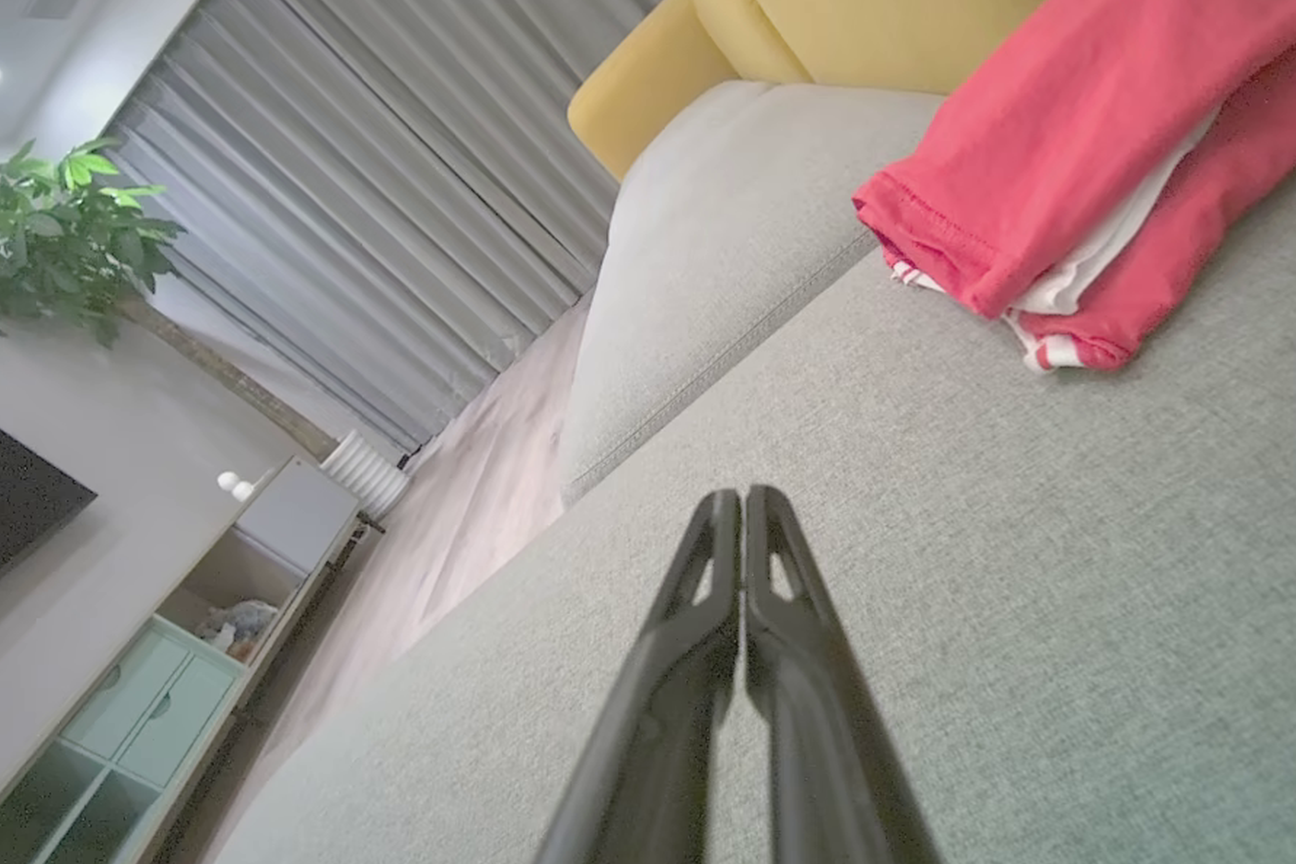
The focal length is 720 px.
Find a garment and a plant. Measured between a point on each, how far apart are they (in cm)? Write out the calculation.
Garment: pixel (1158, 121), depth ≈ 21.9 cm
Plant: pixel (57, 239), depth ≈ 258.1 cm
Offset in the image plane ≈ 275.1 cm
Depth offset = 258.1 − 21.9 = 236.2 cm
Straight-line distance = √(offset in the image plane² + depth offset²) = √(275.1² + 236.2²) = 362.6 cm
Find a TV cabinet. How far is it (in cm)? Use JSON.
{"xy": [168, 687], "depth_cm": 197.3}
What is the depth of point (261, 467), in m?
3.117
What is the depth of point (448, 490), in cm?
275.4
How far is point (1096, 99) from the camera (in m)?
0.247
